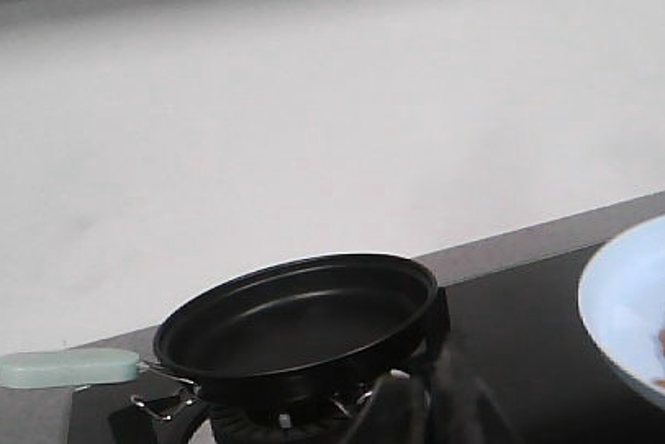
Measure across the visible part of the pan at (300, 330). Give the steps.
Physical size ≈ 20.2 cm
Edge pixels: (54, 386), (443, 300)
Apparent size = sqrt((443 - 54)^2 + (386 - 300)^2) = 398 px
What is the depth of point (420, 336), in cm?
43.9
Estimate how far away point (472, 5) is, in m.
0.732
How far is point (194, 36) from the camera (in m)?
0.651
